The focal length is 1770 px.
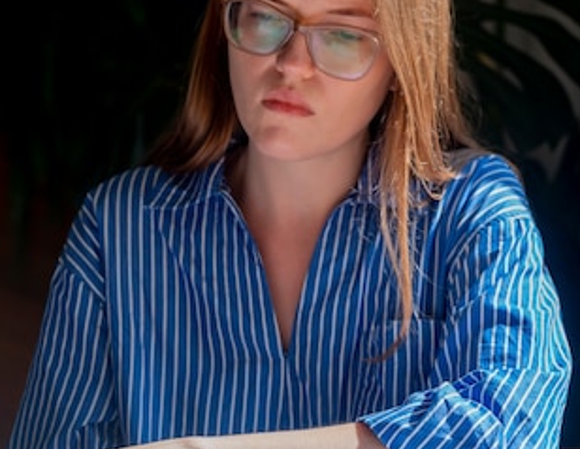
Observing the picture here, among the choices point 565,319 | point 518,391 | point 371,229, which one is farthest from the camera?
point 565,319

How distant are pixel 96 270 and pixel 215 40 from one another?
289 millimetres

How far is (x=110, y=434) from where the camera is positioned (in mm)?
1785

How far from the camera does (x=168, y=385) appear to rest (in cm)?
177

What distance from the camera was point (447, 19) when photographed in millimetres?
1827

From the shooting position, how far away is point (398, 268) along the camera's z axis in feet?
5.59

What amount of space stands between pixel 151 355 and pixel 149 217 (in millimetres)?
145

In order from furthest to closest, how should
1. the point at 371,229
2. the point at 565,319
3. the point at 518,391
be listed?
1. the point at 565,319
2. the point at 371,229
3. the point at 518,391

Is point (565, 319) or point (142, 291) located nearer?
point (142, 291)

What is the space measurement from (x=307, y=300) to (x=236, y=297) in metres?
0.08

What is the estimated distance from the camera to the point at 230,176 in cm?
190

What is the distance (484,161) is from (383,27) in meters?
0.18

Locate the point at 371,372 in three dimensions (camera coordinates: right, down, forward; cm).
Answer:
(8, 14, 171)

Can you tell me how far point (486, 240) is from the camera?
5.43 feet

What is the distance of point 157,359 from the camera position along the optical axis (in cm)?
178

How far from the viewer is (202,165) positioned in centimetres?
187

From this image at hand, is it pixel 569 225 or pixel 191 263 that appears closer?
pixel 191 263

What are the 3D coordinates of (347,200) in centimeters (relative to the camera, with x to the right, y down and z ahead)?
(6, -2, 179)

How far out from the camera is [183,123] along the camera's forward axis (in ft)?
6.30

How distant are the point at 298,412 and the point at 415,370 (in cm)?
13

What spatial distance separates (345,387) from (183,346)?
0.17 meters

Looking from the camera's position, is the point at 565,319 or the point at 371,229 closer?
the point at 371,229

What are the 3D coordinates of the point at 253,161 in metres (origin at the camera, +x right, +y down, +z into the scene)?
(-0.04, -0.07, 1.84)
